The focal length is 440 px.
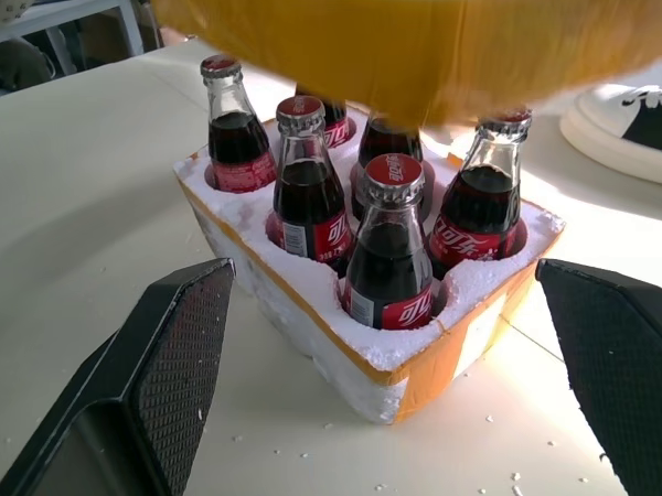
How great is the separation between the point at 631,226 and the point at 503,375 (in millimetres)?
207

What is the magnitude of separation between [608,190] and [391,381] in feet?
1.107

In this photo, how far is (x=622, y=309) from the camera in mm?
73

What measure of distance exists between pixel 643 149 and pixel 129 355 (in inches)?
19.23

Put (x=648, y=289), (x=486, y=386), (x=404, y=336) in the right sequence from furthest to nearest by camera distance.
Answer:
(x=486, y=386) > (x=404, y=336) > (x=648, y=289)

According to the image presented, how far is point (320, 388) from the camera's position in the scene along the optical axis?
11.80 inches

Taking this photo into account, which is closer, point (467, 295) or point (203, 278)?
point (203, 278)

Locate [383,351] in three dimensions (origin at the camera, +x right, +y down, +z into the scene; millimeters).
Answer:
(26, 50, 214)

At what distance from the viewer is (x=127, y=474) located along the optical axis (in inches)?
2.40

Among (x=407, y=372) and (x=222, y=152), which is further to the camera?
(x=222, y=152)

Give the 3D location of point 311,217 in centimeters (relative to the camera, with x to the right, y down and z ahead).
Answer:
(-1.1, -1.8, 25.9)

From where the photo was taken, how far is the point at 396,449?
271 millimetres

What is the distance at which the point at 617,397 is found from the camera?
7.3 centimetres

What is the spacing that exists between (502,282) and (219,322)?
18.2 centimetres

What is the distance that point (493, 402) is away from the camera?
0.934ft

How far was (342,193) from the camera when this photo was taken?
27.1 centimetres

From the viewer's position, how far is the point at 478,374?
298 mm

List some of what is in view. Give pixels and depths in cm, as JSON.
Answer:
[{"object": "cola bottles", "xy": [392, 244], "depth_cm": 20.0}, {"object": "shoe", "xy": [625, 121], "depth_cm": 42.3}]
